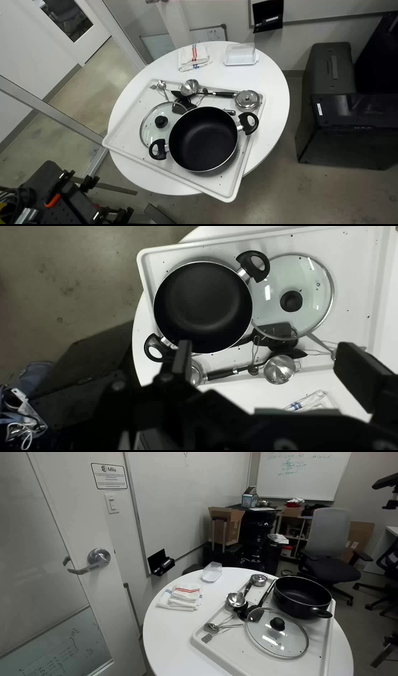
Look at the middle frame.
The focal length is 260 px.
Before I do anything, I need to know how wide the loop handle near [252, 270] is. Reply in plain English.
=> The real-world width of the loop handle near [252, 270] is close to 0.076 metres.
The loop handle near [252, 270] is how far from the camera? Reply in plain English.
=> The loop handle near [252, 270] lies at roughly 0.599 metres from the camera.
